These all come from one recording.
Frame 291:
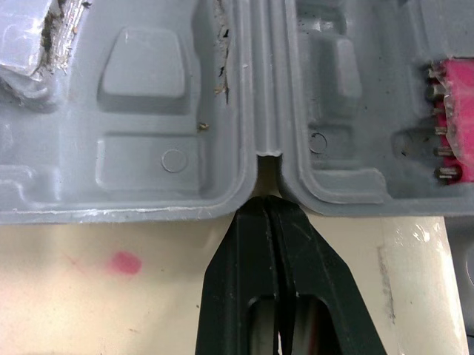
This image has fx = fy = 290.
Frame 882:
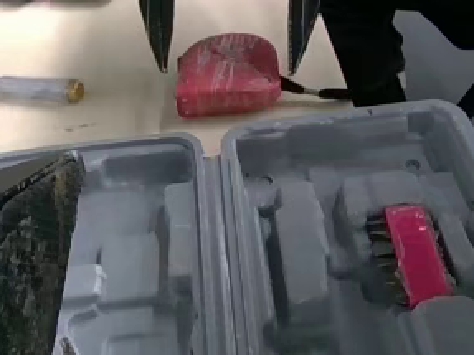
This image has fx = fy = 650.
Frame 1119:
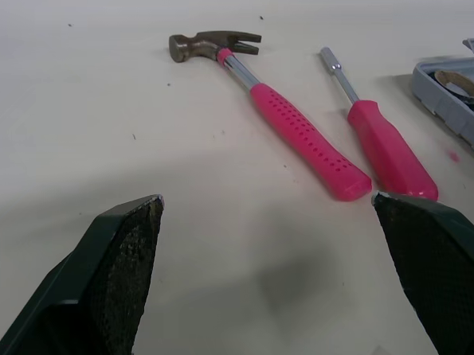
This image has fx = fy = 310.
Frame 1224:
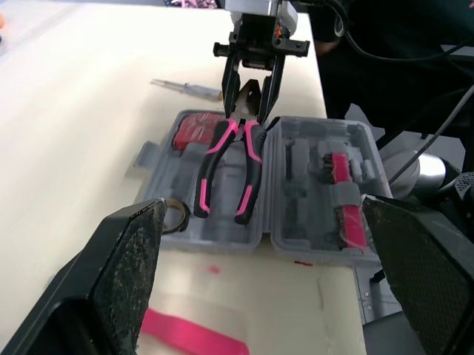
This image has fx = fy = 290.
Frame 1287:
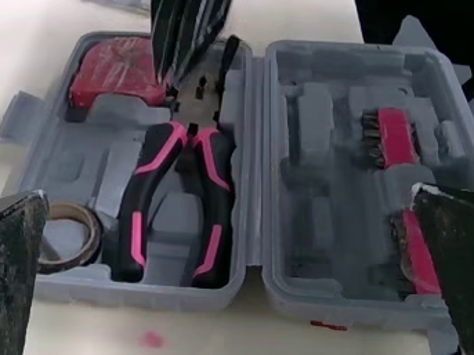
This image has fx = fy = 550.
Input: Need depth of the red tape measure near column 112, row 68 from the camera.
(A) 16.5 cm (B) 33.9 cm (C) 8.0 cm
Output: (B) 33.9 cm
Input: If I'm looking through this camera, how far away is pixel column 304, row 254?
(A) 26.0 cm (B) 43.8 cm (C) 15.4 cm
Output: (A) 26.0 cm
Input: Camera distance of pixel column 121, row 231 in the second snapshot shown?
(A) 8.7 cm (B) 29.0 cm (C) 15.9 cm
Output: (B) 29.0 cm
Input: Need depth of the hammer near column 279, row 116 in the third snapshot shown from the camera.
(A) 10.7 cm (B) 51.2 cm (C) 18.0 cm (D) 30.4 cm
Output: (C) 18.0 cm
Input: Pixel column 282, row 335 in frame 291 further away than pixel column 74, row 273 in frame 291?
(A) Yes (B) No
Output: (B) No
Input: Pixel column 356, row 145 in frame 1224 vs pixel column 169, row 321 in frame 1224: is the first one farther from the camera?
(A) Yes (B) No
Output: (A) Yes
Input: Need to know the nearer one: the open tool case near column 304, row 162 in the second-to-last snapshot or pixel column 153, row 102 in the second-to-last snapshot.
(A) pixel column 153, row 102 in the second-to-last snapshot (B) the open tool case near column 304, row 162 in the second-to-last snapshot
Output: (B) the open tool case near column 304, row 162 in the second-to-last snapshot
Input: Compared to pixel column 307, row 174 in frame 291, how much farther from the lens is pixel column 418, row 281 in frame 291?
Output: 2.7 cm
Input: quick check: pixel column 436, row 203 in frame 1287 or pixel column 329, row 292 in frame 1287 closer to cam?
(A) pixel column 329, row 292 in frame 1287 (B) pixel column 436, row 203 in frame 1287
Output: (B) pixel column 436, row 203 in frame 1287
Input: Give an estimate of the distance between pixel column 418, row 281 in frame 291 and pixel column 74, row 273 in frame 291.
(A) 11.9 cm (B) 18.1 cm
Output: (A) 11.9 cm
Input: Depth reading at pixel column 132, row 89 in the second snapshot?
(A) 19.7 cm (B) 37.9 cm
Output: (B) 37.9 cm
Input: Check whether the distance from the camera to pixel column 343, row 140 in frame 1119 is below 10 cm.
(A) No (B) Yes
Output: (A) No
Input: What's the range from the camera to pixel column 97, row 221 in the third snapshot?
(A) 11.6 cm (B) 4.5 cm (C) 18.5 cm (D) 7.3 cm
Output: (D) 7.3 cm
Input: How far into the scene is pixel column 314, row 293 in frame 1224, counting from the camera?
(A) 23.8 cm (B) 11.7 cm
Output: (A) 23.8 cm
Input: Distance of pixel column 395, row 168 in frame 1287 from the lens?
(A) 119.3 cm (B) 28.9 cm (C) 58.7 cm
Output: (B) 28.9 cm
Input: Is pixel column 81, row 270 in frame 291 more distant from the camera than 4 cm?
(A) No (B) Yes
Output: (B) Yes
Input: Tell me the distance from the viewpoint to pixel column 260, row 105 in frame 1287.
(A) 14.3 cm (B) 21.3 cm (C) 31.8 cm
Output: (C) 31.8 cm
